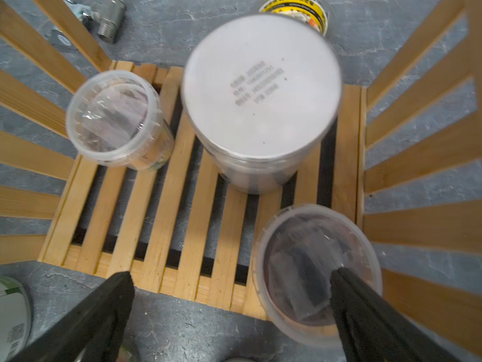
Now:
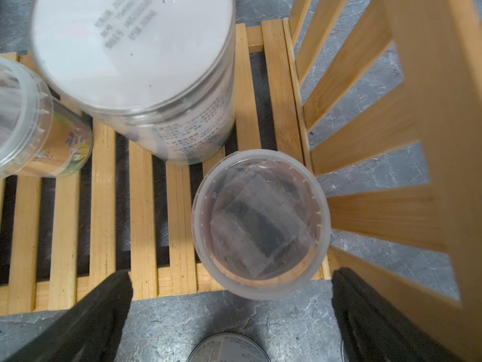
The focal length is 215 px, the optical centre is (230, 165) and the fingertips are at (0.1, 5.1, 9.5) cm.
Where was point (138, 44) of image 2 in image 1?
[260, 107]
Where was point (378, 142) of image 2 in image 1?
[443, 238]
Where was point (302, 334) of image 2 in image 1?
out of view
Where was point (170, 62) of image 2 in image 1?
[282, 128]
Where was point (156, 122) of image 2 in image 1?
[254, 168]
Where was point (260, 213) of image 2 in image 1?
[315, 264]
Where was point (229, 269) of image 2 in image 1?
[276, 304]
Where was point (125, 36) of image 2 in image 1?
[252, 99]
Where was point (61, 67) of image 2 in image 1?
[199, 108]
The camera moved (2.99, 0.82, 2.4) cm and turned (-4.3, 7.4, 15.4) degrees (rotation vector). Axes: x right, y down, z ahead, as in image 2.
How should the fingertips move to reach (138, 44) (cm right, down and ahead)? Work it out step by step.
Match in image 1: (260, 107)
Lens distortion: small
With the camera's turn undone = (260, 107) rotated by (4.3, -7.4, -15.4) degrees = (214, 87)
Shift in x = 214 - 138 = 76 px
Pixels from centre = 214 - 230 = -16 px
Depth = (focal length × move right - pixels from centre × move ahead) / shift = (215 × 2.99 - (-16) × 2.4) / 76 = (642.85 - (-38.4)) / 76 = 681.25 / 76 = 9.0 cm
Right of the camera ≈ -3.8 cm
Down from the camera ≈ -4.7 cm
From the fingertips = (right, down, depth) - fingertips = (-3.8, -4.7, 9.0) - (0.1, 5.1, 9.5) = (-3.9, -9.8, -0.5) cm
If I closed now, would that point be between the fingertips? no
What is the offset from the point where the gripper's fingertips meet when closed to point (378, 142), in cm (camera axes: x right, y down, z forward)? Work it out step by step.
Match in image 1: (443, 238)
Lens distortion: small, but non-square pixels can throw off triangulation
Estimated depth ≈ 9.7 cm
Right of the camera = (x - centre x) × depth / focal length = (378 - 230) × 9.7 / 215 = 6.7 cm
Down from the camera = (y - centre y) × depth / focal length = (142 - 165) × 9.7 / 215 = -1.0 cm
From the fingertips = (right, down, depth) - fingertips = (6.7, -1.0, 9.7) - (0.1, 5.1, 9.5) = (6.6, -6.1, 0.2) cm
If I closed now, would that point be between the fingertips? no
